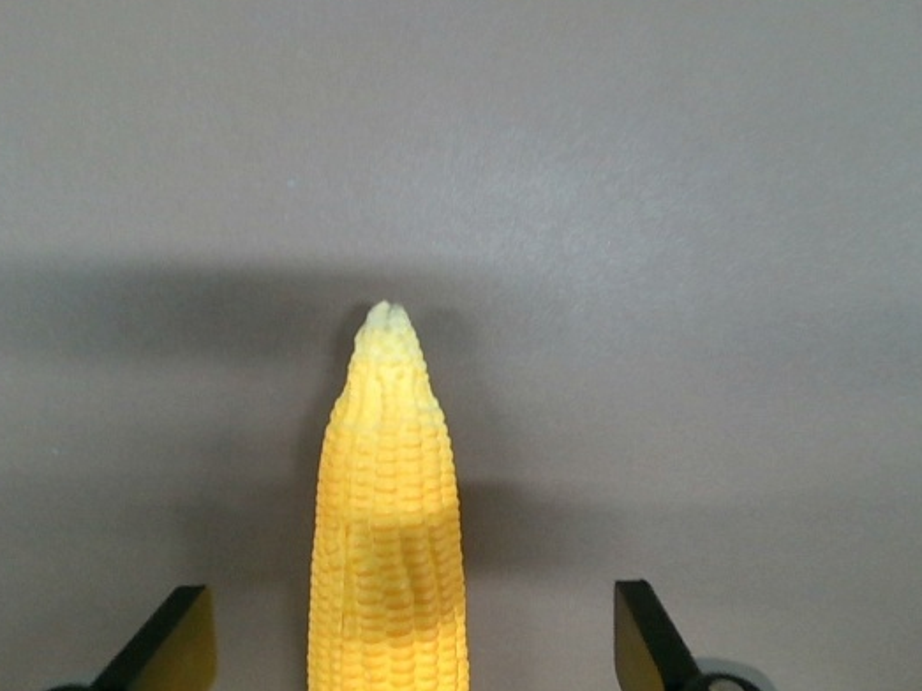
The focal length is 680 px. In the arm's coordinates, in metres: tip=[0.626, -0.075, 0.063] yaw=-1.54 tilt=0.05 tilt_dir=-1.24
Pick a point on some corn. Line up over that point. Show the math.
Corn: at (388, 519)
Going straight down, the gripper lands at: (417, 547)
Error right in the picture ≈ -0.008 m
Error up in the picture ≈ 0.009 m
Picture right, in the arm's axes = (cos(yaw), sin(yaw)) = (cos(-1.54), sin(-1.54)) = (0.031, -1.000)
Picture up, in the arm's axes = (-sin(yaw), cos(yaw)) = (1.000, 0.031)
Move = error right · picture right + error up · picture up = -0.008 · (0.031, -1.000) + 0.009 · (1.000, 0.031) = (0.009, 0.008) m
New position = tip + move = (0.626, -0.075) + (0.009, 0.008) = (0.635, -0.067) m
Distance to move = √(0.009² + 0.008²) = 0.012 m
Lined up before the move (within 0.02 m)? 0.012 < 0.02, so yes
